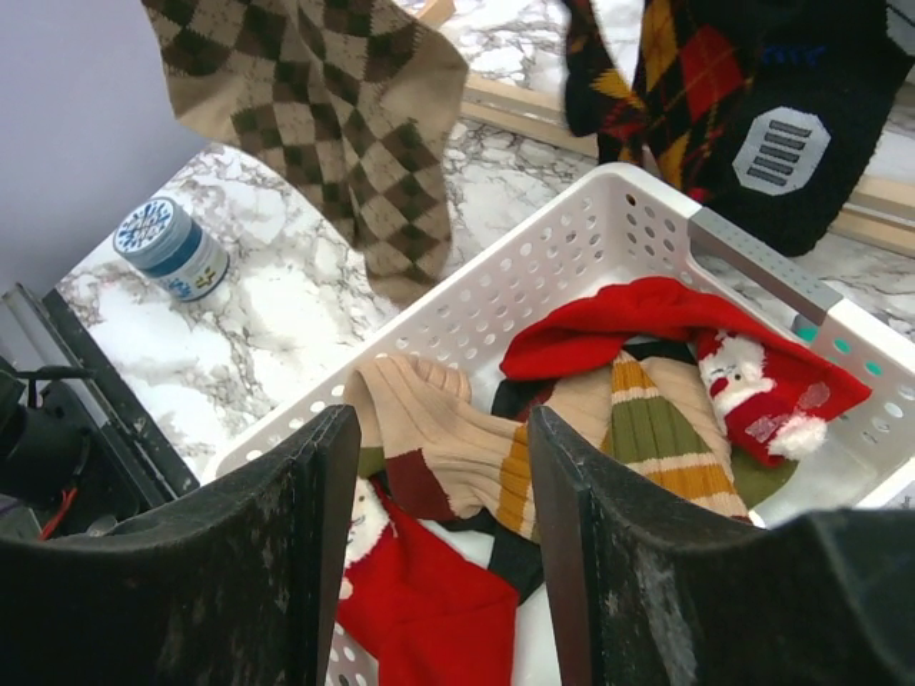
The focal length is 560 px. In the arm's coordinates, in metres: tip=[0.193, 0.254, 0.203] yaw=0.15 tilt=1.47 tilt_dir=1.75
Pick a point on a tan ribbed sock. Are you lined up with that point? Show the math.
Tan ribbed sock: pixel (443, 443)
Where the gripper would land, going straight down: (563, 570)
Gap right in the image ≈ -0.050 m
Gap up in the image ≈ 0.059 m
Image right, in the arm's axes = (cos(yaw), sin(yaw)) = (cos(0.15), sin(0.15)) = (0.989, 0.149)
Image up, in the arm's axes = (-sin(yaw), cos(yaw)) = (-0.149, 0.989)
Move = gap right · image right + gap up · image up = -0.050 · (0.989, 0.149) + 0.059 · (-0.149, 0.989) = (-0.058, 0.051) m
Target = tip + move = (0.193, 0.254) + (-0.058, 0.051) = (0.135, 0.305) m
Length of the move = √((-0.058)² + 0.051²) = 0.077 m
Lined up (within 0.02 m)? 0.077 ≥ 0.02, so no
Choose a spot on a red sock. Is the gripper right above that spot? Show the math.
Red sock: pixel (428, 602)
Where the gripper would land, going straight down: (563, 570)
Gap right in the image ≈ -0.069 m
Gap up in the image ≈ -0.015 m
Image right, in the arm's axes = (cos(yaw), sin(yaw)) = (cos(0.15), sin(0.15)) = (0.989, 0.149)
Image up, in the arm's axes = (-sin(yaw), cos(yaw)) = (-0.149, 0.989)
Move = gap right · image right + gap up · image up = -0.069 · (0.989, 0.149) + (-0.015) · (-0.149, 0.989) = (-0.066, -0.025) m
Target = tip + move = (0.193, 0.254) + (-0.066, -0.025) = (0.127, 0.229) m
Length of the move = √((-0.066)² + (-0.025)²) = 0.071 m
Lined up (within 0.02 m)? 0.071 ≥ 0.02, so no
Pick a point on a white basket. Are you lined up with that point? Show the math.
White basket: pixel (543, 272)
Where the gripper would land, going straight down: (563, 570)
Gap right in the image ≈ 0.015 m, after correcting for the viewing angle (in raw pixels, the point is left of the landing spot)
Gap up in the image ≈ 0.163 m
Image right, in the arm's axes = (cos(yaw), sin(yaw)) = (cos(0.15), sin(0.15)) = (0.989, 0.149)
Image up, in the arm's axes = (-sin(yaw), cos(yaw)) = (-0.149, 0.989)
Move = gap right · image right + gap up · image up = 0.015 · (0.989, 0.149) + 0.163 · (-0.149, 0.989) = (-0.009, 0.163) m
Target = tip + move = (0.193, 0.254) + (-0.009, 0.163) = (0.184, 0.417) m
Length of the move = √((-0.009)² + 0.163²) = 0.163 m
Lined up (within 0.02 m)? 0.163 ≥ 0.02, so no
